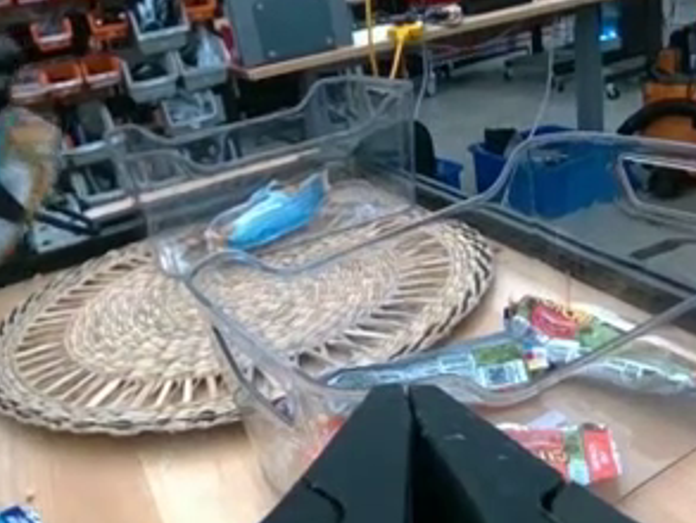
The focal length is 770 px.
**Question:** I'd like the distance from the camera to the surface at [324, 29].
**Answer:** 248.1 centimetres

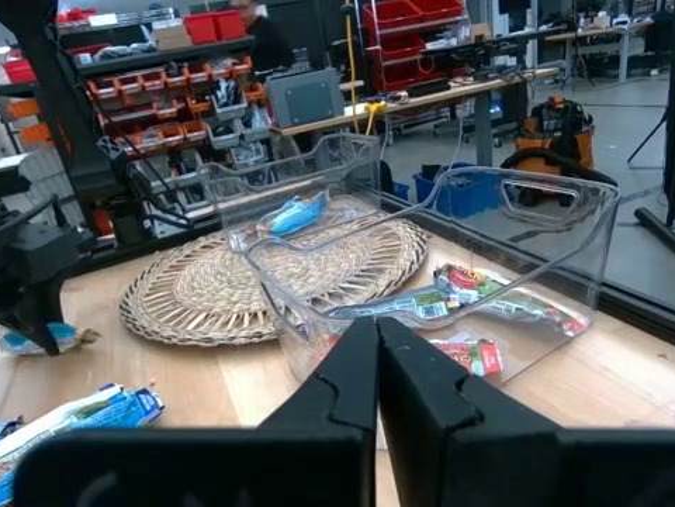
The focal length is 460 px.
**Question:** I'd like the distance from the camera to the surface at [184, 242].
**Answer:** 72.9 centimetres

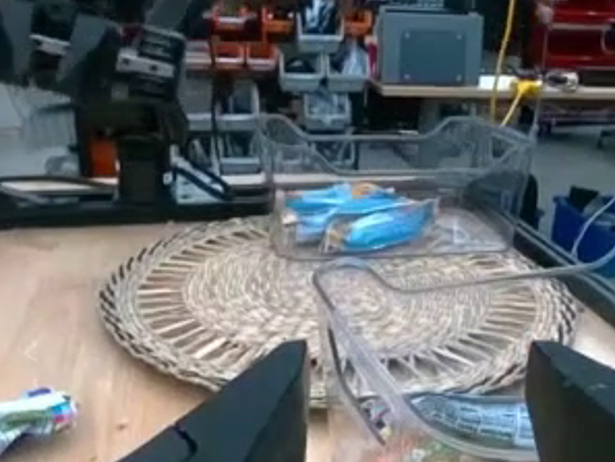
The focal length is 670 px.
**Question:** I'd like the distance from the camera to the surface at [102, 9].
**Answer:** 53.4 centimetres

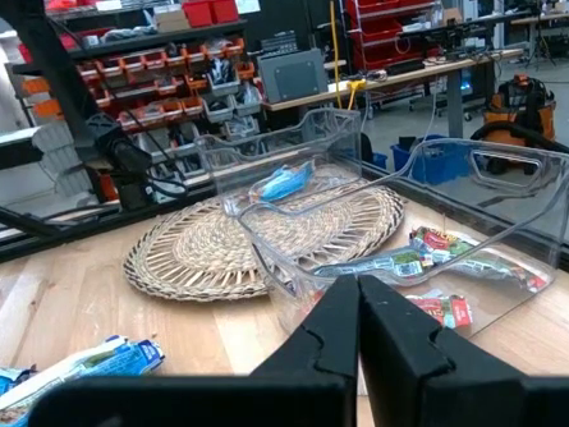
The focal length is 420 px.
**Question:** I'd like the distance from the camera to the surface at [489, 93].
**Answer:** 337.7 centimetres

